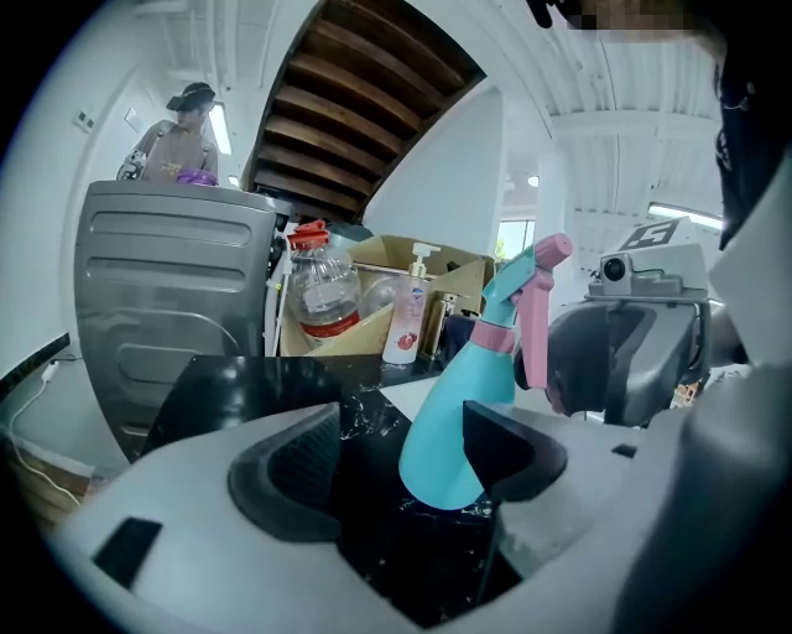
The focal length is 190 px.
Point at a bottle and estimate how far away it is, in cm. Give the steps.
Location: (413, 289)
Endpoints: (394, 300), (425, 307)
Span in the image = √((425 − 394)² + (307 − 300)²) = 32 px
Actual span ≈ 6.3 cm
Distance = focal length × actual span ÷ span in the image = 190 × 6.3 ÷ 32 = 37.4 cm
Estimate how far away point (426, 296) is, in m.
0.383
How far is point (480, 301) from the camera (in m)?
0.565
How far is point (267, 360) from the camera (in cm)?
26.7
